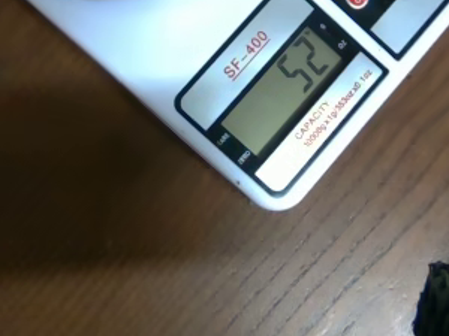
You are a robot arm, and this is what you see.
<question>is the display seen at [306, 61] narrow enough for a gripper opening of 0.8 cm?
a. No b. Yes</question>
<answer>a.</answer>
<question>i want the white scale seen at [262, 15] where the display seen at [306, 61] is. how far left/right, up/down and forward/back in camera terms? Measure in centimetres.</question>
<answer>right by 1.7 cm, down by 1.8 cm, forward by 0.0 cm</answer>
